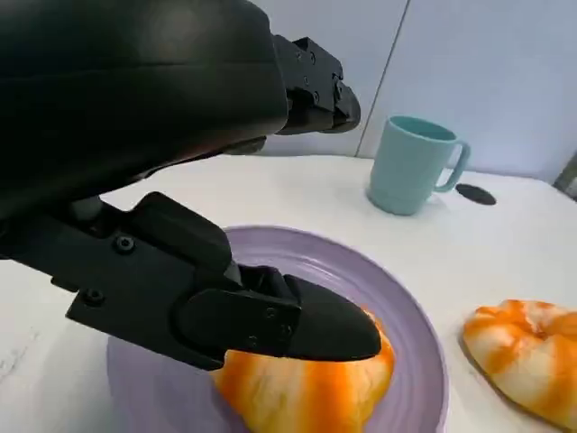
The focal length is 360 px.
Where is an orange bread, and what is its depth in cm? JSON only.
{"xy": [279, 394], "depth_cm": 16.4}
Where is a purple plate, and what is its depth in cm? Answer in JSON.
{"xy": [160, 394], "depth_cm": 18.4}
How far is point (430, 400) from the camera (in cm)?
20.2
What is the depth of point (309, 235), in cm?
29.6
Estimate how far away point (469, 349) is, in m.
0.255
